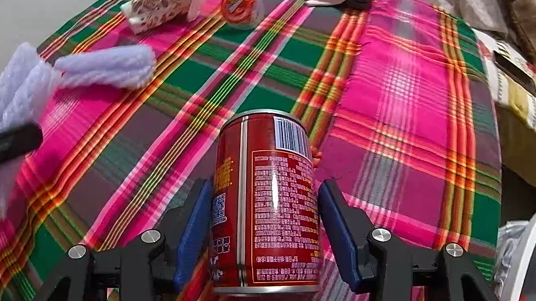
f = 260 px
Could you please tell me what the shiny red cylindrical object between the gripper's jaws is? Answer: A drink can
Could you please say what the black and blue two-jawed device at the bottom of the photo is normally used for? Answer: It is used for gripping and picking up objects.
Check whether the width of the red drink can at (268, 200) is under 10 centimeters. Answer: yep
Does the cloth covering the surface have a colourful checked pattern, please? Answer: Yes, it does.
